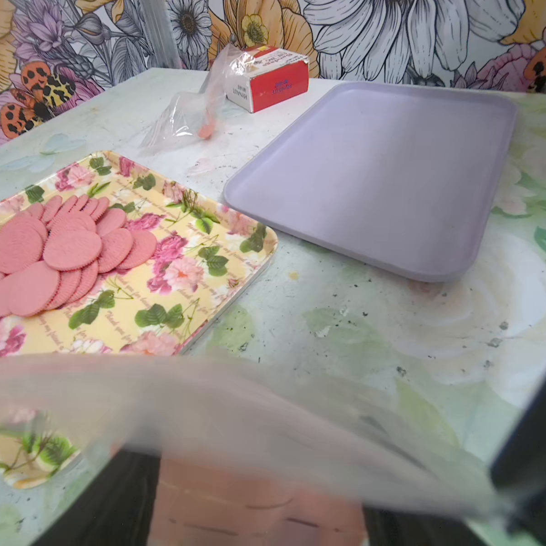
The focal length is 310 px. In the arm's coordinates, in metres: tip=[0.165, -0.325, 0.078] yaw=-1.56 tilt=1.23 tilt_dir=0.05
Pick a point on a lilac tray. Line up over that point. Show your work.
Lilac tray: at (375, 179)
Going straight down, the gripper lands at: (280, 485)
Offset right in the picture ~ 0.106 m
Offset up in the picture ~ 0.236 m
Picture right, in the arm's axes = (cos(yaw), sin(yaw)) = (cos(-1.56), sin(-1.56)) = (0.011, -1.000)
Picture up, in the arm's axes = (-sin(yaw), cos(yaw)) = (1.000, 0.011)
Move = offset right * picture right + offset up * picture up = 0.106 * (0.011, -1.000) + 0.236 * (1.000, 0.011) = (0.237, -0.103) m
Goal = tip + move = (0.165, -0.325) + (0.237, -0.103) = (0.402, -0.428) m
Distance to move = sqrt(0.237**2 + (-0.103)**2) = 0.258 m
Lined up before moving (within 0.02 m)? 0.258 >= 0.02, so no
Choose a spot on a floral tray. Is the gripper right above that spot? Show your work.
Floral tray: at (144, 311)
Going straight down, the gripper lands at: (280, 485)
Offset right in the picture ~ -0.096 m
Offset up in the picture ~ 0.104 m
Picture right, in the arm's axes = (cos(yaw), sin(yaw)) = (cos(-1.56), sin(-1.56)) = (0.011, -1.000)
Picture up, in the arm's axes = (-sin(yaw), cos(yaw)) = (1.000, 0.011)
Move = offset right * picture right + offset up * picture up = -0.096 * (0.011, -1.000) + 0.104 * (1.000, 0.011) = (0.103, 0.097) m
Goal = tip + move = (0.165, -0.325) + (0.103, 0.097) = (0.268, -0.228) m
Distance to move = sqrt(0.103**2 + 0.097**2) = 0.141 m
Lined up (within 0.02 m)? 0.141 >= 0.02, so no
